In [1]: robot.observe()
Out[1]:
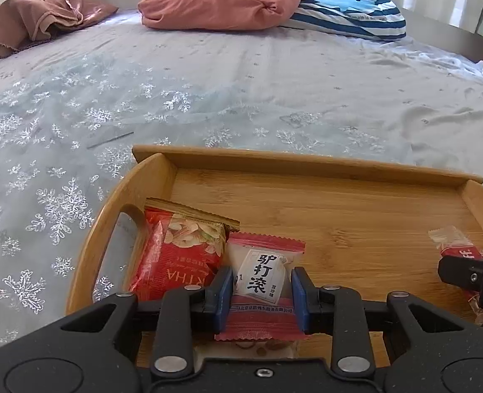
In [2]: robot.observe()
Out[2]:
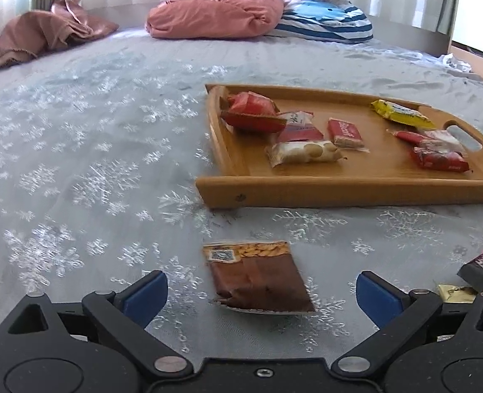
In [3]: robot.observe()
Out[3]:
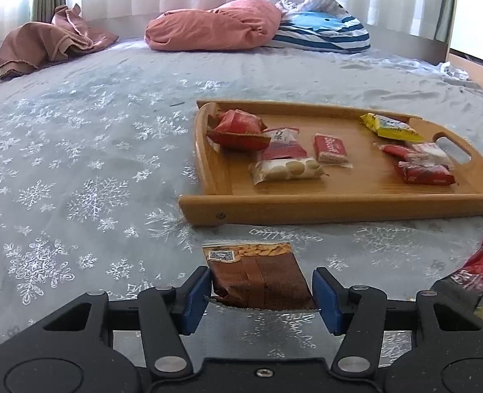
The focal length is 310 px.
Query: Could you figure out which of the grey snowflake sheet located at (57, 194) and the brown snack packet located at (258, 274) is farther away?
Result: The grey snowflake sheet
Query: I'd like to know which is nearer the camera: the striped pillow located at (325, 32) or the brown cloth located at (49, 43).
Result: The brown cloth
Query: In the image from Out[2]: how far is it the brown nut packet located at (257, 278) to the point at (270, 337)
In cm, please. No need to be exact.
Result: ~3 cm
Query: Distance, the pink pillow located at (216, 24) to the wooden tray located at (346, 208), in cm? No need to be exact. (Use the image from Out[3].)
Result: ~99 cm
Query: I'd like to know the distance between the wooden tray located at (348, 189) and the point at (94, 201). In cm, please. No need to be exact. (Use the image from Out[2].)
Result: ~20 cm
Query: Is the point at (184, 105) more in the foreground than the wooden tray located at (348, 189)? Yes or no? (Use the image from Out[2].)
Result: No
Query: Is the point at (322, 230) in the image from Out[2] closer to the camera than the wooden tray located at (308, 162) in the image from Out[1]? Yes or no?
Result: Yes
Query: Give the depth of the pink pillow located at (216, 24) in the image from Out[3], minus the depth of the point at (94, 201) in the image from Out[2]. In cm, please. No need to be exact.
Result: 77 cm
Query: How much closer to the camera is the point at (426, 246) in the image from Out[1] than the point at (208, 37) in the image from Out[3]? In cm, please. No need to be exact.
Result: 77 cm
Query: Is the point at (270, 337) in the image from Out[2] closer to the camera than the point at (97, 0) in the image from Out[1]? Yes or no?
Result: Yes
